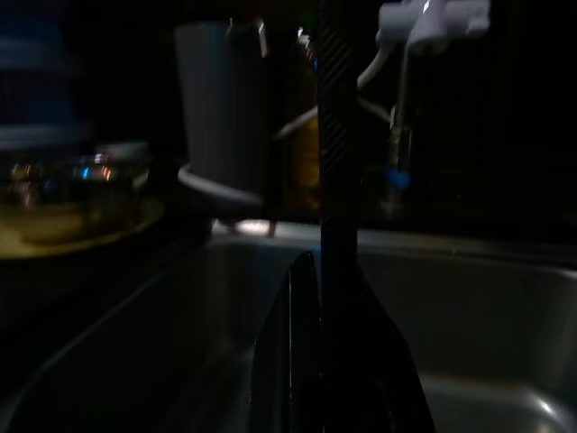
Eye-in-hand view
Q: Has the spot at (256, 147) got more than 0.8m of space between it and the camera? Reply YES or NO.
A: NO
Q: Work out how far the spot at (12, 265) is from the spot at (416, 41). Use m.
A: About 0.415m.
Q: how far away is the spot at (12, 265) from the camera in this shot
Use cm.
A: Roughly 34.4cm.
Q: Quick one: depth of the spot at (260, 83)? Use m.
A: About 0.475m.
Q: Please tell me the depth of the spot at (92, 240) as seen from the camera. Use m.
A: It's 0.367m away.
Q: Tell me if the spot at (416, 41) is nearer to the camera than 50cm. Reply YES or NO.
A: YES
